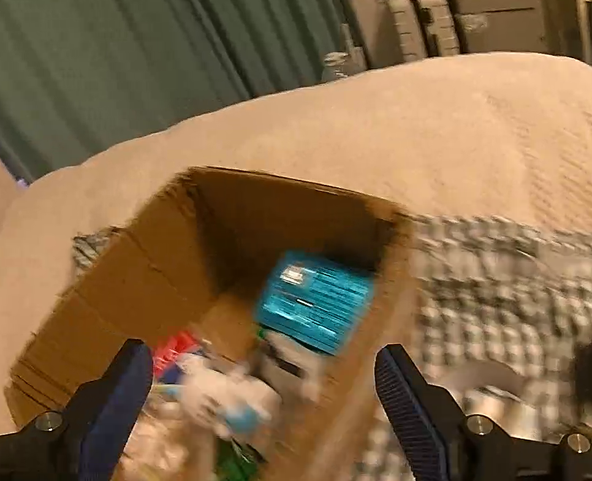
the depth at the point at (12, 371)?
~0.227 metres
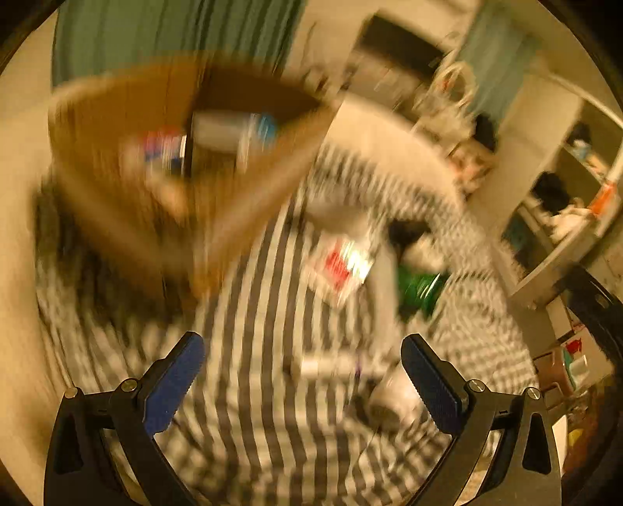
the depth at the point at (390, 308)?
~0.254 metres
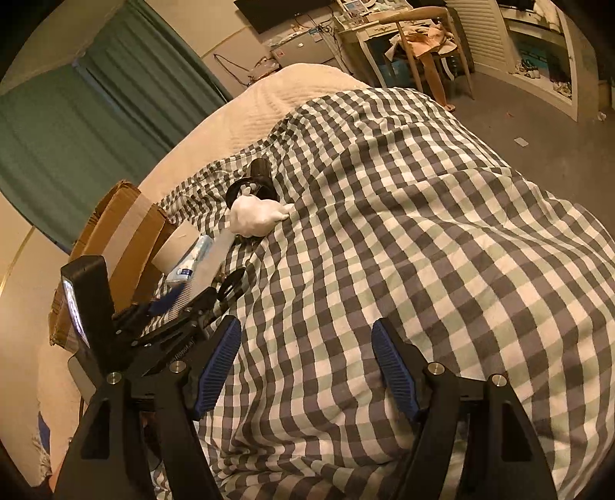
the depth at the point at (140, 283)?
~0.299 metres
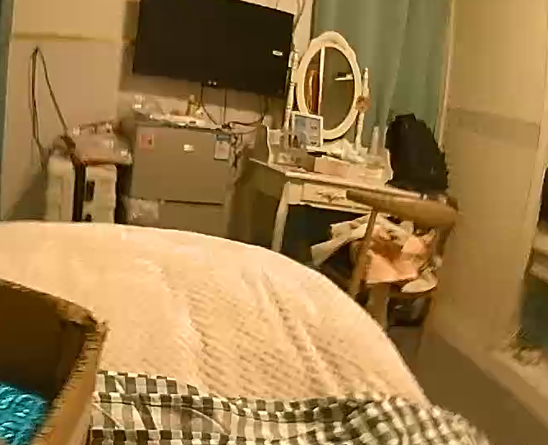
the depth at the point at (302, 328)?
~0.556 metres
